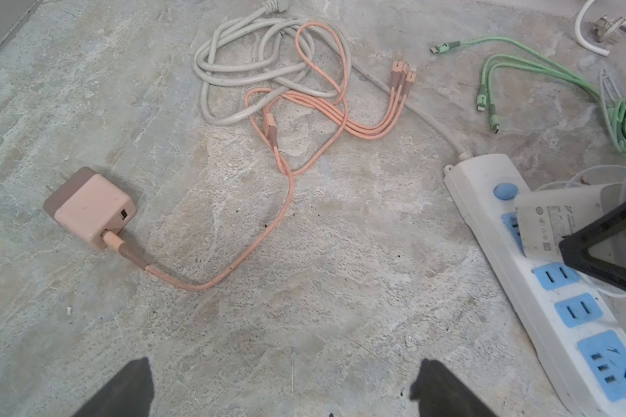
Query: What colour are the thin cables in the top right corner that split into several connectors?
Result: The cables are green.
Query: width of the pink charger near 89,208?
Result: The true width of the pink charger near 89,208 is 5.1 cm.
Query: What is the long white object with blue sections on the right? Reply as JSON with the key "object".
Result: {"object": "power strip"}
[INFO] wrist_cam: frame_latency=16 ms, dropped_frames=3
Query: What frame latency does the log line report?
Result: 16 ms
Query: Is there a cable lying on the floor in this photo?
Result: Yes, there is.
